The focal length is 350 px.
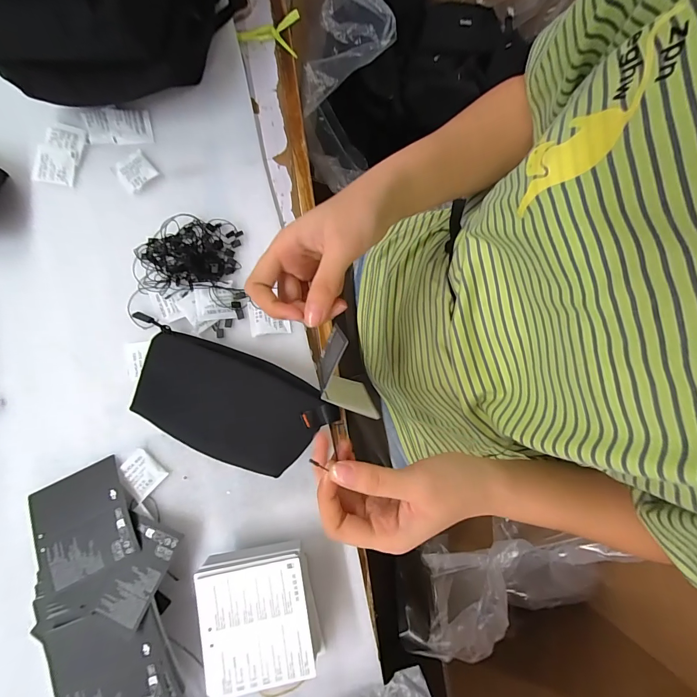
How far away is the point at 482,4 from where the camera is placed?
31.46 inches

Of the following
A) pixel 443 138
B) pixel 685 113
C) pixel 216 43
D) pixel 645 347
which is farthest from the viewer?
pixel 216 43

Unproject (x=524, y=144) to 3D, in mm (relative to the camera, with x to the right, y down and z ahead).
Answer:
(162, -187, 321)

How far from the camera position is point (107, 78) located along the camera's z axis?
1.104 feet

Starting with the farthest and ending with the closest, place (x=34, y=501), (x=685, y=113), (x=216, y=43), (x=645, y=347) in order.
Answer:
(x=216, y=43)
(x=34, y=501)
(x=645, y=347)
(x=685, y=113)

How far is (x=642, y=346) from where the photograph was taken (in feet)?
0.618

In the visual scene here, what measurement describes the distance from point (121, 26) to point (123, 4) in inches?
0.62

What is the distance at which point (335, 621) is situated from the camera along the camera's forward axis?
36.8 cm

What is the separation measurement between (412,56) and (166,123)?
2.206 ft

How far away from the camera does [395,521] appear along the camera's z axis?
0.748 feet

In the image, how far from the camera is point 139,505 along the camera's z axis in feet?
1.156

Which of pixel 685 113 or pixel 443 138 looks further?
pixel 443 138

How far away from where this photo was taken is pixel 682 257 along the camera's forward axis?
170 mm

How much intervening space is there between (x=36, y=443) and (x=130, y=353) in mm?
130

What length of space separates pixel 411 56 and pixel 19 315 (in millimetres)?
904

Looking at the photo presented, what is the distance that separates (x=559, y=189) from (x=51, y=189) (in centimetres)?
48.9

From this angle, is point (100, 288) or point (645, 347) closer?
point (645, 347)

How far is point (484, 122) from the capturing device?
0.989ft

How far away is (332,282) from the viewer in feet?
0.787

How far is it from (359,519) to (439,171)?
284 mm

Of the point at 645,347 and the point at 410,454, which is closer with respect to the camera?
the point at 645,347

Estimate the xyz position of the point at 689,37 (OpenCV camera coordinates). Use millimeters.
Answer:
(154, -141, 158)

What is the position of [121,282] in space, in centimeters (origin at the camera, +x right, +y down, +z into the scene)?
(-24.8, -7.2, 38.1)
